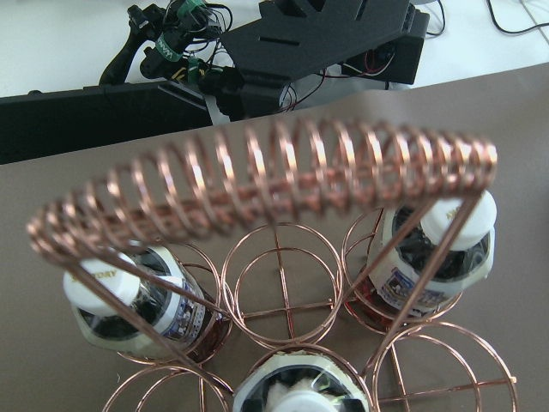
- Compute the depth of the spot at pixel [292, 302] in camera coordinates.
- 39 cm
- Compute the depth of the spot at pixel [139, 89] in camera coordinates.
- 45 cm
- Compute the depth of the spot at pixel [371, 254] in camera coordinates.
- 30 cm
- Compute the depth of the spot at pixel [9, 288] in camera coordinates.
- 41 cm
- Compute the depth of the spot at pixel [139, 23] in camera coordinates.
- 57 cm
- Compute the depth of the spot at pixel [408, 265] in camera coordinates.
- 22 cm
